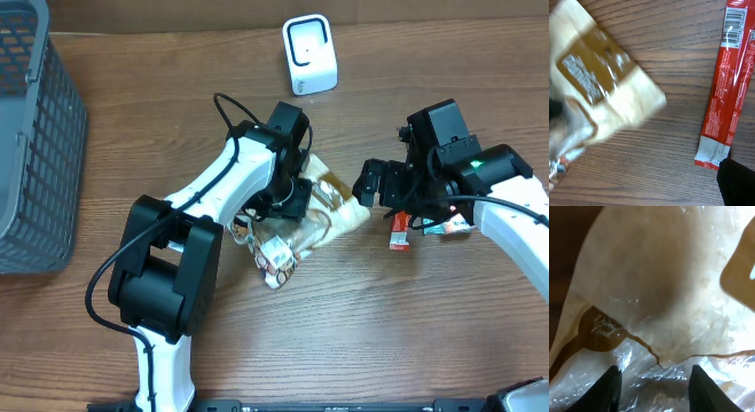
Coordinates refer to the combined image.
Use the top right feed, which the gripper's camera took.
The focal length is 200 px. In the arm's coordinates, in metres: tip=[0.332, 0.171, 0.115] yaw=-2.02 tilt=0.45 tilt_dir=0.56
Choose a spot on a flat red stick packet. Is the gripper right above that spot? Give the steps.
Flat red stick packet: pixel (733, 77)
Going straight down, the gripper lands at: (669, 107)
Gap right in the picture: about 0.054 m
Gap up in the picture: about 0.035 m
Picture right, in the arm's axes = (cos(yaw), sin(yaw)) = (cos(-2.02), sin(-2.02)) = (-0.434, -0.901)
Picture up, in the arm's axes = (-sin(yaw), cos(yaw)) = (0.901, -0.434)
Move = gap right * picture right + gap up * picture up = 0.054 * (-0.434, -0.901) + 0.035 * (0.901, -0.434) = (0.008, -0.064) m
Target = tip + move = (0.332, 0.171) + (0.008, -0.064) = (0.340, 0.107) m
Distance to move = sqrt(0.008^2 + (-0.064)^2) = 0.064 m
Lined up (within 0.02 m)? 0.064 >= 0.02, so no
